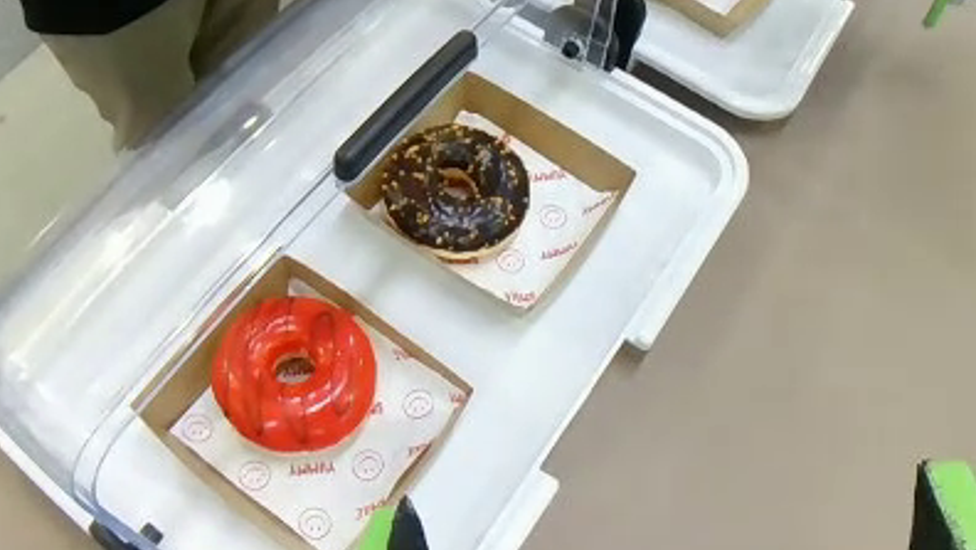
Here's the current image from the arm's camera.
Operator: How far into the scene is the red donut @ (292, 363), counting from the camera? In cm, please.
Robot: 48 centimeters
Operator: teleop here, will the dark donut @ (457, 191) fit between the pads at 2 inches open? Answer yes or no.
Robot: no
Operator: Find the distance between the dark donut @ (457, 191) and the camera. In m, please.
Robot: 0.55 meters
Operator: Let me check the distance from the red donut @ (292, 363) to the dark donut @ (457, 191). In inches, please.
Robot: 6 inches
